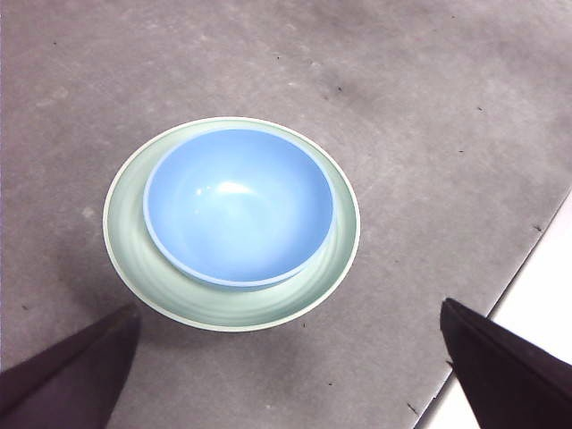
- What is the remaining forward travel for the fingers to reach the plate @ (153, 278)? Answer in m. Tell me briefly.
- Roughly 0.120 meters.
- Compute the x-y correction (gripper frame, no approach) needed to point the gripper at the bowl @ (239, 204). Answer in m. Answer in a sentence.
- Aligning the claw with the bowl @ (239, 204) in the tool frame takes 0.046 meters to the left and 0.040 meters down.
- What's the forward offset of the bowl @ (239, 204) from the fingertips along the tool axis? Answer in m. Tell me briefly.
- 0.217 meters ahead.
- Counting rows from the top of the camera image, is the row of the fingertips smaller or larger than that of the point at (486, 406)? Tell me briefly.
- The row number is smaller for the fingertips.
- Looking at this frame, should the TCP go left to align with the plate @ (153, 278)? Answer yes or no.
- Yes
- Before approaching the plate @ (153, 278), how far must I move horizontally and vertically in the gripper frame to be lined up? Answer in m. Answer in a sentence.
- You'd move 0.089 meters to the left and 0.056 meters down.
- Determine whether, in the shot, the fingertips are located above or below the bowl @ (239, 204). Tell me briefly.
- In the shot, the fingertips are below the bowl @ (239, 204).
